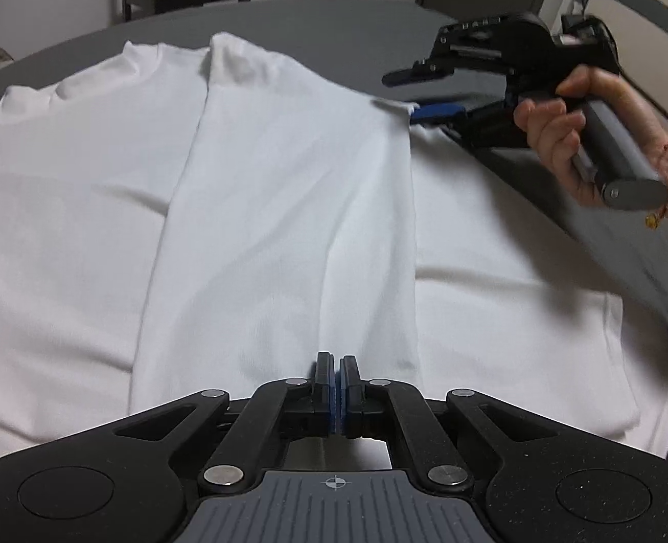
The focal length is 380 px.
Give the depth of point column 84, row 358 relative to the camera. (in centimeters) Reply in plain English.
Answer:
The range from the camera to point column 84, row 358 is 14.1 centimeters.
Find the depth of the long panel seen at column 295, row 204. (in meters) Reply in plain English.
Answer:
The range from the camera to the long panel seen at column 295, row 204 is 0.222 meters.
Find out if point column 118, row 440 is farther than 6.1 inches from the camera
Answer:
No.
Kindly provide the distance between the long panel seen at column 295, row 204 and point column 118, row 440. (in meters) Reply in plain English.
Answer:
Point column 118, row 440 lies at a distance from the long panel seen at column 295, row 204 of about 0.173 meters.
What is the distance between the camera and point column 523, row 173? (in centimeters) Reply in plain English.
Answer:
Measured from the camera, point column 523, row 173 is 29.6 centimeters away.
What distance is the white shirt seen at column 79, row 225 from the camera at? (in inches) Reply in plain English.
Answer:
From the lens, the white shirt seen at column 79, row 225 is about 7.3 inches away.
